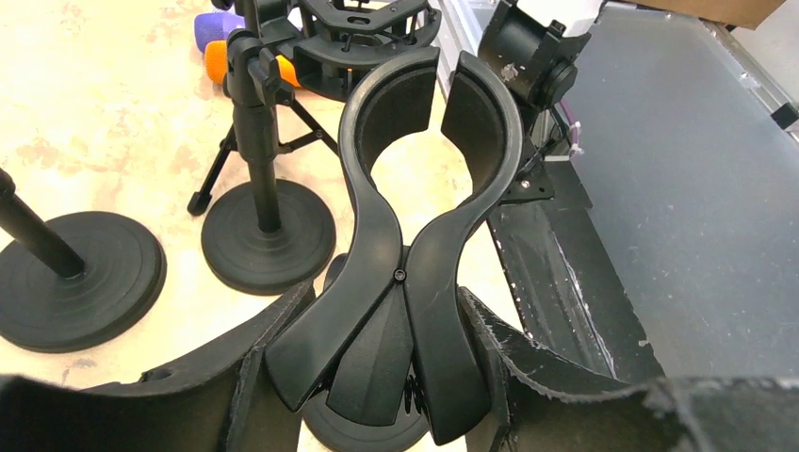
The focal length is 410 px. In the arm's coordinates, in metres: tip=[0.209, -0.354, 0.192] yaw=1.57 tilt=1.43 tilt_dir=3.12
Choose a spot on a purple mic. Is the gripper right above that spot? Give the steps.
Purple mic: pixel (215, 24)
Spot straight below the gripper: (354, 396)
Offset right in the picture ≈ -0.176 m
Offset up in the picture ≈ 0.352 m
Picture right, in the arm's axes = (cos(yaw), sin(yaw)) = (cos(1.57), sin(1.57)) = (0.001, 1.000)
Picture up, in the arm's axes = (-sin(yaw), cos(yaw)) = (-1.000, 0.001)
Move = offset right × picture right + offset up × picture up = -0.176 × (0.001, 1.000) + 0.352 × (-1.000, 0.001) = (-0.352, -0.176) m
Goal = tip + move = (0.209, -0.354) + (-0.352, -0.176) = (-0.143, -0.530) m
Length of the move = √((-0.352)² + (-0.176)²) = 0.394 m
Lined up (within 0.02 m)? 0.394 ≥ 0.02, so no
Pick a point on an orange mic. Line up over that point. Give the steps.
Orange mic: pixel (215, 49)
Spot straight below the gripper: (354, 396)
Offset right in the picture ≈ -0.165 m
Offset up in the picture ≈ 0.310 m
Picture right, in the arm's axes = (cos(yaw), sin(yaw)) = (cos(1.57), sin(1.57)) = (0.001, 1.000)
Picture up, in the arm's axes = (-sin(yaw), cos(yaw)) = (-1.000, 0.001)
Move = offset right × picture right + offset up × picture up = -0.165 × (0.001, 1.000) + 0.310 × (-1.000, 0.001) = (-0.310, -0.165) m
Goal = tip + move = (0.209, -0.354) + (-0.310, -0.165) = (-0.101, -0.519) m
Length of the move = √((-0.310)² + (-0.165)²) = 0.351 m
Lined up before the move (within 0.02 m)? 0.351 ≥ 0.02, so no
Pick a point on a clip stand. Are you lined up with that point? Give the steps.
Clip stand: pixel (84, 259)
Spot straight below the gripper: (354, 396)
Offset right in the picture ≈ -0.207 m
Offset up in the picture ≈ 0.083 m
Picture right, in the arm's axes = (cos(yaw), sin(yaw)) = (cos(1.57), sin(1.57)) = (0.001, 1.000)
Picture up, in the arm's axes = (-sin(yaw), cos(yaw)) = (-1.000, 0.001)
Move = offset right × picture right + offset up × picture up = -0.207 × (0.001, 1.000) + 0.083 × (-1.000, 0.001) = (-0.083, -0.207) m
Goal = tip + move = (0.209, -0.354) + (-0.083, -0.207) = (0.126, -0.561) m
Length of the move = √((-0.083)² + (-0.207)²) = 0.223 m
Lined up (within 0.02 m)? 0.223 ≥ 0.02, so no
